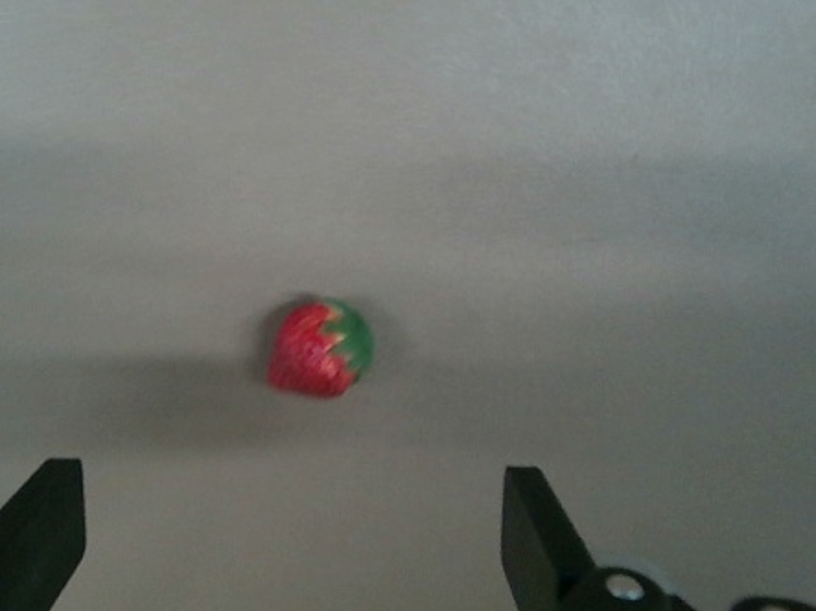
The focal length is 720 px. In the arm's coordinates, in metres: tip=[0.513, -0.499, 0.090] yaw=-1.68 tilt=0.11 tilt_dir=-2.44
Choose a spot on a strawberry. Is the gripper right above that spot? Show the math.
Strawberry: at (323, 348)
Spot straight below the gripper: (290, 386)
Gap right in the picture: about 0.012 m
Gap up in the picture: about 0.013 m
Picture right, in the arm's axes = (cos(yaw), sin(yaw)) = (cos(-1.68), sin(-1.68)) = (-0.109, -0.994)
Picture up, in the arm's axes = (-sin(yaw), cos(yaw)) = (0.994, -0.109)
Move = gap right * picture right + gap up * picture up = 0.012 * (-0.109, -0.994) + 0.013 * (0.994, -0.109) = (0.012, -0.013) m
Goal = tip + move = (0.513, -0.499) + (0.012, -0.013) = (0.525, -0.512) m
Length of the move = sqrt(0.012^2 + (-0.013)^2) = 0.018 m
Lined up (within 0.02 m)? 0.018 < 0.02, so yes
